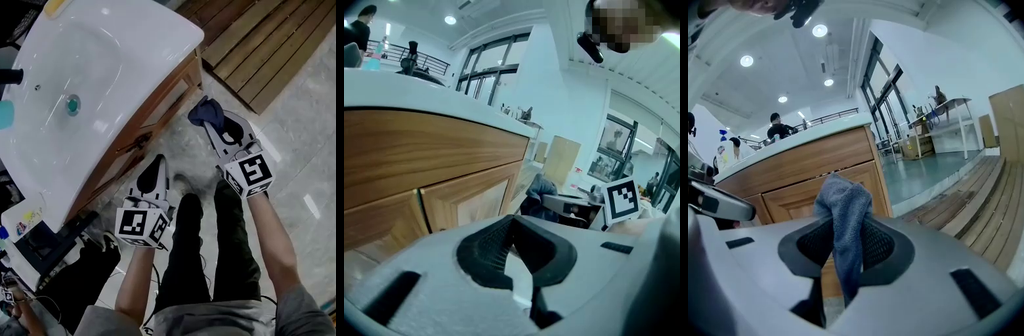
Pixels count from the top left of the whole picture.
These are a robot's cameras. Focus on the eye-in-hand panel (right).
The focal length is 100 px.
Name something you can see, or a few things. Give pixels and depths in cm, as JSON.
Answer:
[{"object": "blue-grey terry cloth", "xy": [843, 206], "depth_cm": 7.9}]

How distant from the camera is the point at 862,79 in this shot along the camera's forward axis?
4.542 meters

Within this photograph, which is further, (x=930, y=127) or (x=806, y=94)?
(x=806, y=94)

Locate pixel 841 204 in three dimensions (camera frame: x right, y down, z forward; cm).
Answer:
(-1.1, 3.0, 7.9)

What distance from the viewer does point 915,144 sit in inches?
74.41

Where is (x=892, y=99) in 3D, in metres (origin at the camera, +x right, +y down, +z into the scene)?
(1.451, -2.656, 3.297)

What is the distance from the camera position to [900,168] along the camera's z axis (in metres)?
1.622

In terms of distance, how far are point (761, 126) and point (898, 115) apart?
8.222 meters

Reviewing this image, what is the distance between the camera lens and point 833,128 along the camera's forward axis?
186 millimetres

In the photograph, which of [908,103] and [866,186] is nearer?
[866,186]

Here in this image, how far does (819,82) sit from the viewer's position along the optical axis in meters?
4.523

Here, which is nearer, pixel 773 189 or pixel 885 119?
pixel 773 189

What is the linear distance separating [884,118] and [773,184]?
16.352 feet

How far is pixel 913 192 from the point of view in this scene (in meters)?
0.748

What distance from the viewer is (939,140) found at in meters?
1.674

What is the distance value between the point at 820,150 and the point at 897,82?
408.4 cm

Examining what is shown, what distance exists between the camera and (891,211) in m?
0.219
